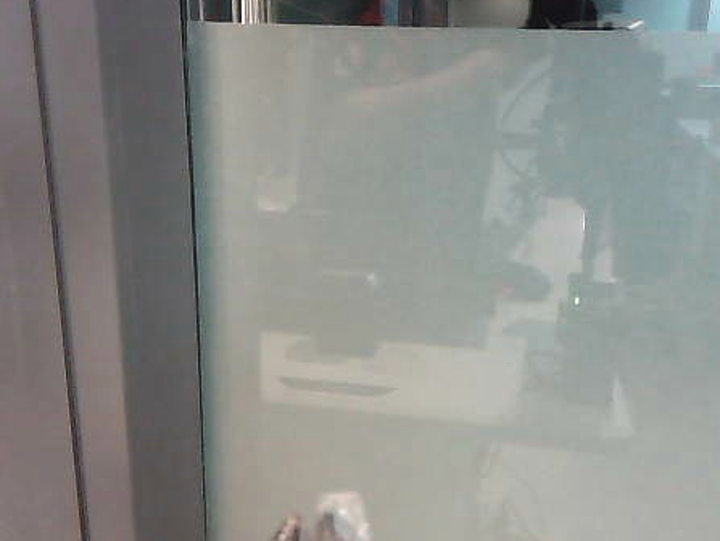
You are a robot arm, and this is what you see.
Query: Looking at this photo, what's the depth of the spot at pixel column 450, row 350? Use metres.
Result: Relative to the camera, the spot at pixel column 450, row 350 sits at a depth of 0.352 m.
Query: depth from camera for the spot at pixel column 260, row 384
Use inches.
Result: The spot at pixel column 260, row 384 appears at a camera distance of 15.1 in.
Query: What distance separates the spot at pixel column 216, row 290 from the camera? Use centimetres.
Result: In camera coordinates, the spot at pixel column 216, row 290 has a depth of 37.2 cm.
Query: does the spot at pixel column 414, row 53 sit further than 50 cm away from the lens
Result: No.
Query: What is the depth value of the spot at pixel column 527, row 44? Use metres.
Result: The distance between the lens and the spot at pixel column 527, row 44 is 0.304 m.
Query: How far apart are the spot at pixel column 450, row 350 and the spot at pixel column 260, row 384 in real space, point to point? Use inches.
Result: distance from the spot at pixel column 450, row 350 to the spot at pixel column 260, row 384 is roughly 4.0 in
